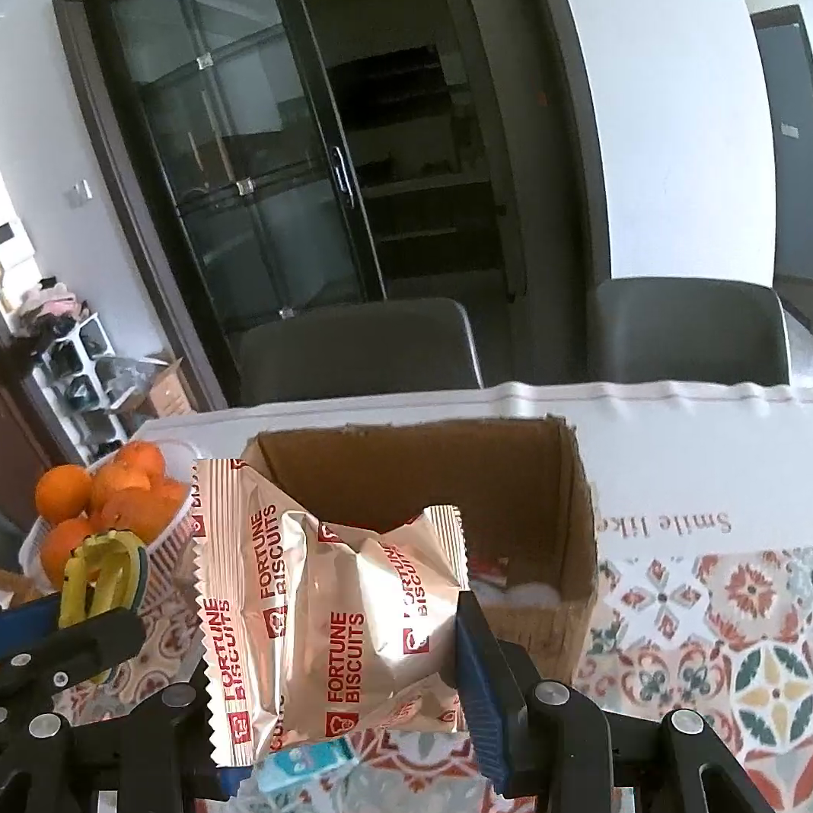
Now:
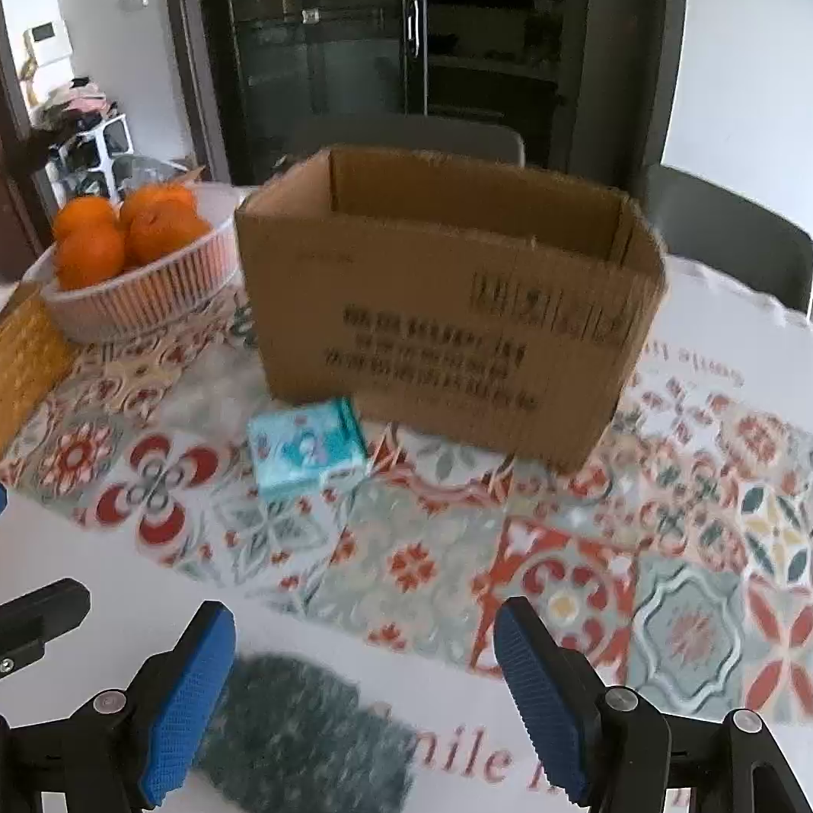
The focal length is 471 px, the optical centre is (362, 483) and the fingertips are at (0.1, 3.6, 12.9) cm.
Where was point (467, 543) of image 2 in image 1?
out of view
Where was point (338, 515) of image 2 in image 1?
[335, 802]
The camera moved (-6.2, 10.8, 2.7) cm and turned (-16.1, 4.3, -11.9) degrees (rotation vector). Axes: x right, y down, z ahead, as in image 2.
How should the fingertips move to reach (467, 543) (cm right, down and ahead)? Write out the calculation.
In image 1: out of view, so can't triangulate
Estimated depth ≈ 27.5 cm
Right of the camera ≈ 6.3 cm
Down from the camera ≈ 3.6 cm
Offset = (right, down, depth) - fingertips = (6.3, 3.6, 27.5) - (0.1, 3.6, 12.9) = (6.2, 0.0, 14.6) cm
Between the fingers? no
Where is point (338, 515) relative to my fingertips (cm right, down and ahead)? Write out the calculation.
In image 1: (335, 802)
Lens distortion: too large to triangulate
Estimated depth ≈ 29.1 cm
Right of the camera = (x - centre x) · depth / focal length = (338 - 362) · 29.1 / 471 = -1.5 cm
Down from the camera = (y - centre y) · depth / focal length = (515 - 483) · 29.1 / 471 = 2.0 cm
Offset = (right, down, depth) - fingertips = (-1.5, 2.0, 29.1) - (0.1, 3.6, 12.9) = (-1.6, -1.6, 16.2) cm
Between the fingers? no
